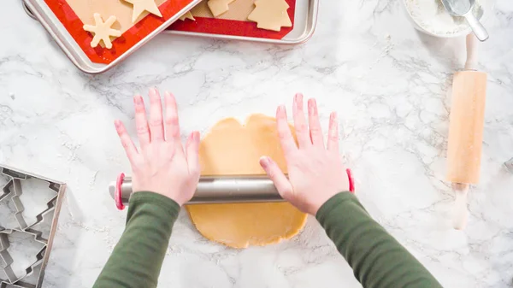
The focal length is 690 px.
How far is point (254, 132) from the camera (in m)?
1.118
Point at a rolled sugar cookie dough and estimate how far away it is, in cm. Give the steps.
Position in the image: (244, 161)
Opposite edges: (235, 120), (250, 244)
Size in the image = sqrt((250 - 235)^2 + (244 - 120)^2) = 125 px
Physical size ≈ 20.4 cm
Distance from the camera = focal length * physical size / size in the image = 690 * 20.4 / 125 = 112.6 cm
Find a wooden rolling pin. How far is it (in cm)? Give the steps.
Position in the image: (466, 131)
Opposite edges: (459, 228), (471, 33)
Size in the image = sqrt((471 - 459)^2 + (228 - 33)^2) = 195 px
Physical size ≈ 31.7 cm
Distance from the camera = focal length * physical size / size in the image = 690 * 31.7 / 195 = 112.2 cm
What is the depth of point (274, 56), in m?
1.149
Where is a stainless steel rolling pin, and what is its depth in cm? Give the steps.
Position in the image: (216, 190)
Opposite edges: (109, 191), (353, 186)
Size in the image = sqrt((353 - 109)^2 + (191 - 186)^2) = 244 px
Physical size ≈ 37.7 cm
Distance from the camera = focal length * physical size / size in the image = 690 * 37.7 / 244 = 106.6 cm
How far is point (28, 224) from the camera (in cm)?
113.1
